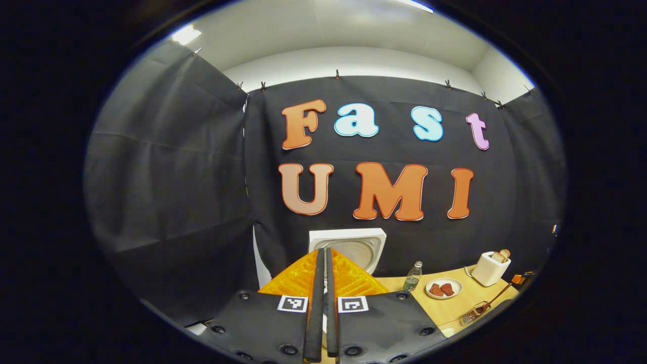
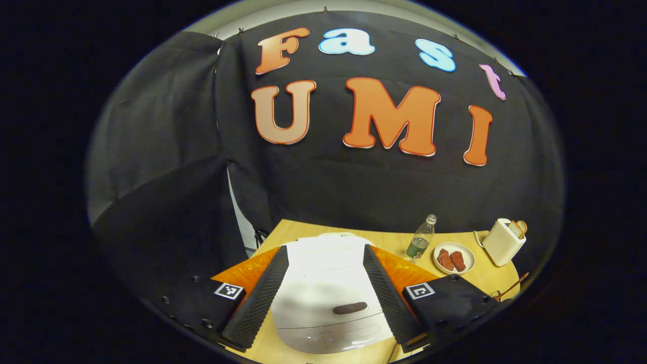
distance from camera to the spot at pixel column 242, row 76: 55.0 cm
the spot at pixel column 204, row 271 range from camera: 55.7 cm
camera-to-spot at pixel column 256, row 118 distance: 62.7 cm
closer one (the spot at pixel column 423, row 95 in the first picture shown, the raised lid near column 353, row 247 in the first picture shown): The raised lid near column 353, row 247 in the first picture shown
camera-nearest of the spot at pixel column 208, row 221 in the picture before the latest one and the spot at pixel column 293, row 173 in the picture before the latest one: The spot at pixel column 208, row 221 in the picture before the latest one
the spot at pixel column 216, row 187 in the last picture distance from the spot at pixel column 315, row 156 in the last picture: 54.6 cm
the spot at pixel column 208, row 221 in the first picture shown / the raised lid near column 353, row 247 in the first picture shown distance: 64.5 cm
